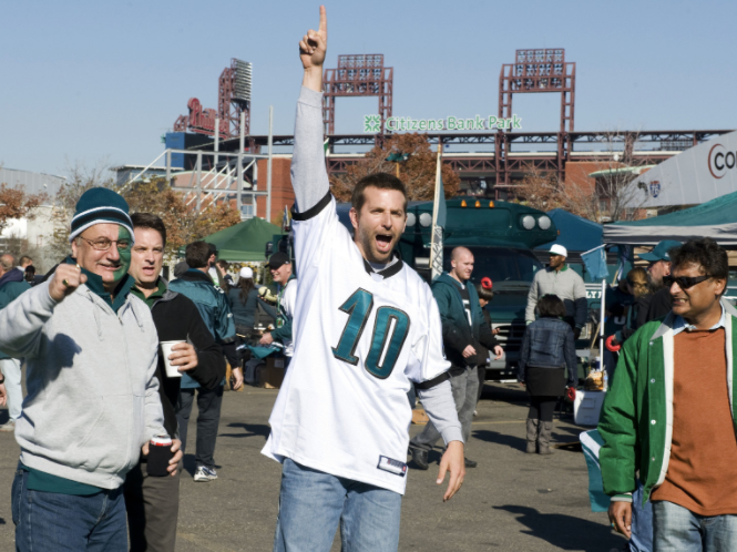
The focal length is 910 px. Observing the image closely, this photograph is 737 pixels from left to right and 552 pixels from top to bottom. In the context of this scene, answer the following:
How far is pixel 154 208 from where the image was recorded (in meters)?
42.7

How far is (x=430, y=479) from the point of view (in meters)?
8.66

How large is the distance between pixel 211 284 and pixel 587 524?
12.0 feet

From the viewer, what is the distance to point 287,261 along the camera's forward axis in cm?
1086

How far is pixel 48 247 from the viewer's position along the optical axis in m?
59.6

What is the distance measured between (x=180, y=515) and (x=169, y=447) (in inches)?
145

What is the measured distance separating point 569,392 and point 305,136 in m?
9.07

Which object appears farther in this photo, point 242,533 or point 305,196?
point 242,533

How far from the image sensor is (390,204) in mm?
3502

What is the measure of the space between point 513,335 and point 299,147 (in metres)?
11.2

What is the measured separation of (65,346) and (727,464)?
263cm

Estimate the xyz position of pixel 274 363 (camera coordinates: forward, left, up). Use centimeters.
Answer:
(1585, 164, -151)

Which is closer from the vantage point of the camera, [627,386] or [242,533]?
[627,386]

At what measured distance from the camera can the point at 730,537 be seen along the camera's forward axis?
3682 millimetres

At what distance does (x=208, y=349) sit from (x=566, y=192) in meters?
48.4

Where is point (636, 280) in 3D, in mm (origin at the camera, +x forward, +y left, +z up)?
(11266, -3314, -62)

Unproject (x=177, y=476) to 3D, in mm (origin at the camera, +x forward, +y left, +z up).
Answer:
(4266, 892, -936)

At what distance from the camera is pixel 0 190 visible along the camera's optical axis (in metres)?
58.3

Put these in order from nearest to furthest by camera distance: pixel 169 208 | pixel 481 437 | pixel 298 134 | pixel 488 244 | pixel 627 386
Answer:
pixel 298 134, pixel 627 386, pixel 481 437, pixel 488 244, pixel 169 208

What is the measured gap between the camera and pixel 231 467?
8.97 meters

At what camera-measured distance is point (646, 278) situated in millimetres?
11492

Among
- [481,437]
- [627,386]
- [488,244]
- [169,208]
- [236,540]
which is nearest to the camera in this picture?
[627,386]
